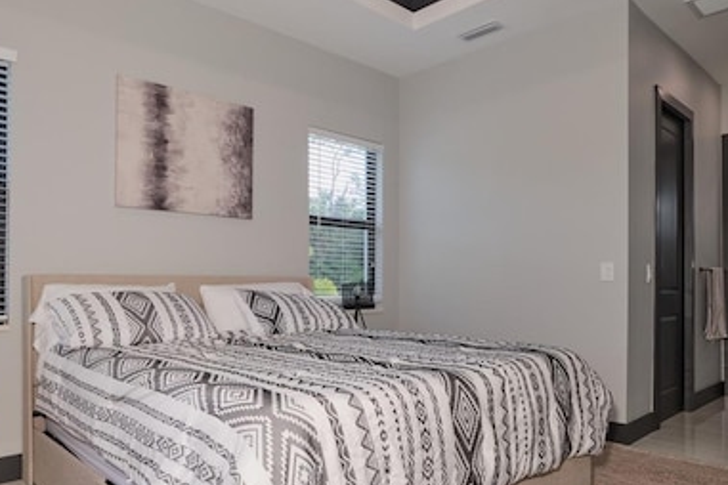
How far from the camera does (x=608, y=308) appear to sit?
148 inches

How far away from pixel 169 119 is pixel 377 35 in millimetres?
1665

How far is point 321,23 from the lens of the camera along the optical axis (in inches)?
157

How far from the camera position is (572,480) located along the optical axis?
2.37 m

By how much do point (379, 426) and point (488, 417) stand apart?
53 centimetres

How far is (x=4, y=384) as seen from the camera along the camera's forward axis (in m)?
2.60

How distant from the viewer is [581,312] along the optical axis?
12.7ft

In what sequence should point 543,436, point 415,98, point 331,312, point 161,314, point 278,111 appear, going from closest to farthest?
point 543,436 → point 161,314 → point 331,312 → point 278,111 → point 415,98

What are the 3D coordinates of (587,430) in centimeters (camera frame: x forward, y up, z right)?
(236, -79, 92)

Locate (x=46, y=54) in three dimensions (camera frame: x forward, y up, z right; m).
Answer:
(2.92, 0.98, -1.67)

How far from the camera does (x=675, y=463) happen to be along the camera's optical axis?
324cm

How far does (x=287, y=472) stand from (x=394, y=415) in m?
0.41

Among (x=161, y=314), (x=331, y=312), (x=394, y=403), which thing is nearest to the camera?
(x=394, y=403)

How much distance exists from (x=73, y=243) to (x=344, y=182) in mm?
2251

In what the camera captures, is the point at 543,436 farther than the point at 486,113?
No

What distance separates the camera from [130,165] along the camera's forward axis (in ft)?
10.5

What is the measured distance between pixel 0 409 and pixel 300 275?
2155mm

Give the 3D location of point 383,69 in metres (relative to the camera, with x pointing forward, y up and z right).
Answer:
(4.90, 1.41, 0.13)

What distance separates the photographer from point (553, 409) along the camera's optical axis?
7.20 feet

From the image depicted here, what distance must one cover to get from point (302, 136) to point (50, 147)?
5.97 feet

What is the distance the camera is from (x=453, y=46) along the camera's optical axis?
447 centimetres

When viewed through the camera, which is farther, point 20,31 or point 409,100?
point 409,100

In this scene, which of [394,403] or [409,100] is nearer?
[394,403]
